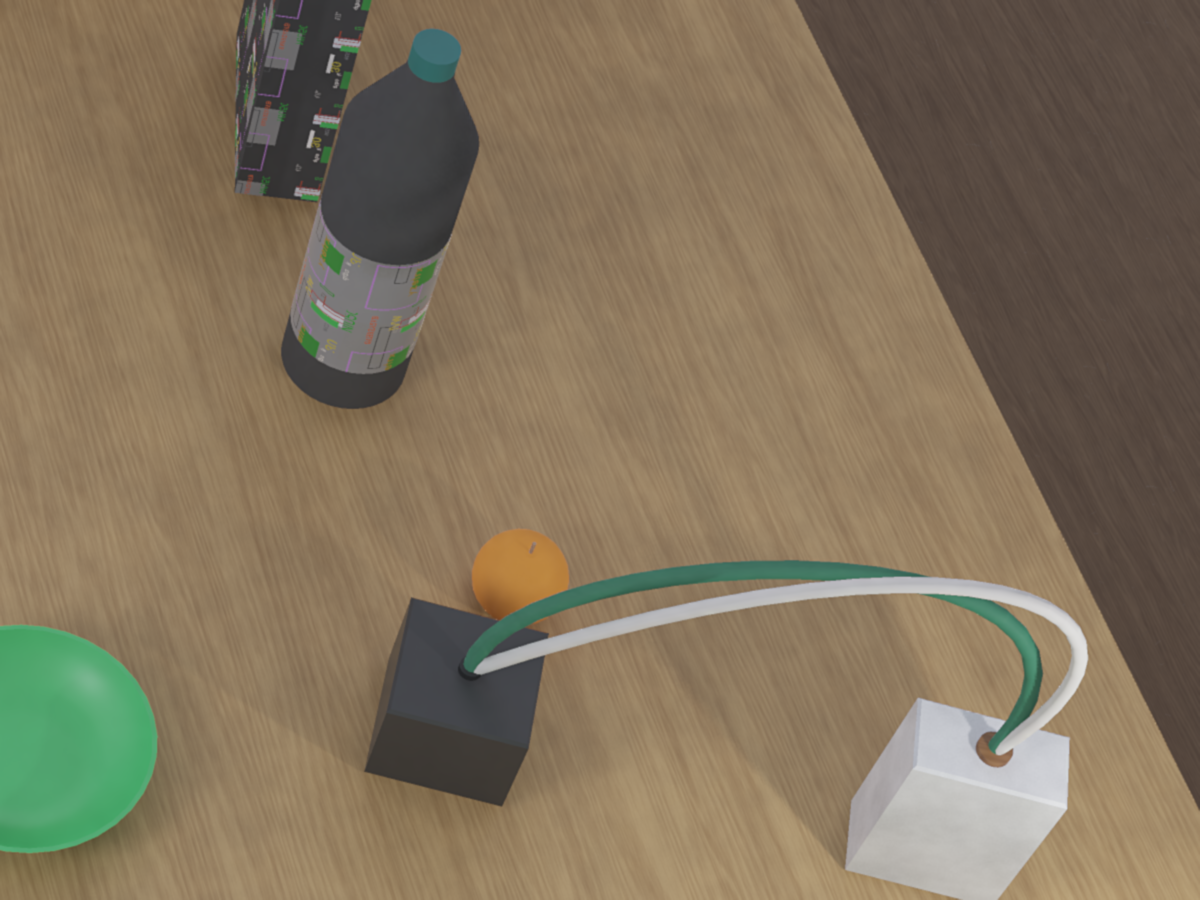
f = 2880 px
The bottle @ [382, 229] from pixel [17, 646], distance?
1.1 feet

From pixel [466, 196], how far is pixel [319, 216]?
0.9 feet

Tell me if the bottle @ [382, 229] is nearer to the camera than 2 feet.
no

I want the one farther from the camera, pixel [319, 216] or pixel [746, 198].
pixel [746, 198]

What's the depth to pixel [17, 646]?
5.8 feet

